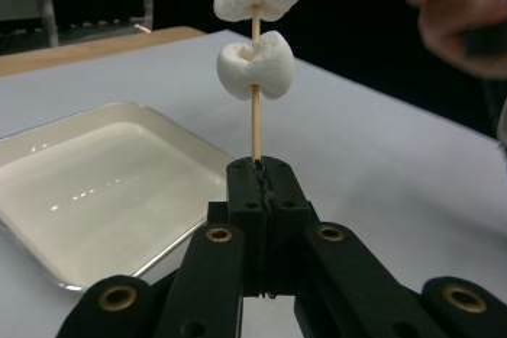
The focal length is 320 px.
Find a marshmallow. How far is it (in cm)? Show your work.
Pixel: (254, 63)
Edge pixels: (217, 67), (292, 64)
Size in the image = √((292 − 217)² + (67 − 64)²) = 75 px
True size ≈ 3.4 cm
Depth = focal length × true size / size in the image = 320 × 3.4 / 75 = 14.5 cm
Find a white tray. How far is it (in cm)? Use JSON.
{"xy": [99, 183], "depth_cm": 23.1}
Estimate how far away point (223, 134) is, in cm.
31.3
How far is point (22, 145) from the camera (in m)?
0.23
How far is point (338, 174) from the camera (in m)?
0.29
